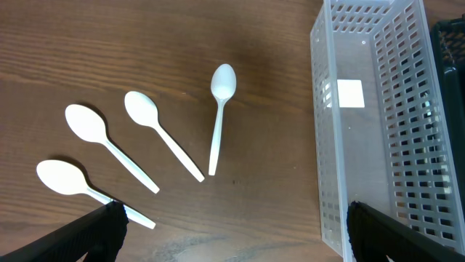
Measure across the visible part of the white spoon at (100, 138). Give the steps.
Real size ≈ 17.4 cm
Edges: (68, 105), (155, 193)
Size in pixels = √((155 − 68)² + (193 − 105)²) = 124 px
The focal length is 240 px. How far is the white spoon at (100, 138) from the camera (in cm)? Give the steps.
Distance = focal length × real size / size in pixels = 240 × 17.4 / 124 = 33.7 cm
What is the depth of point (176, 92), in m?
0.350
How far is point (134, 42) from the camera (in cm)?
36.4
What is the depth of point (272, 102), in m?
0.355
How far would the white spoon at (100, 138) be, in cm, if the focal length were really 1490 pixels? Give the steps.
Distance = focal length × real size / size in pixels = 1490 × 17.4 / 124 = 209.1 cm
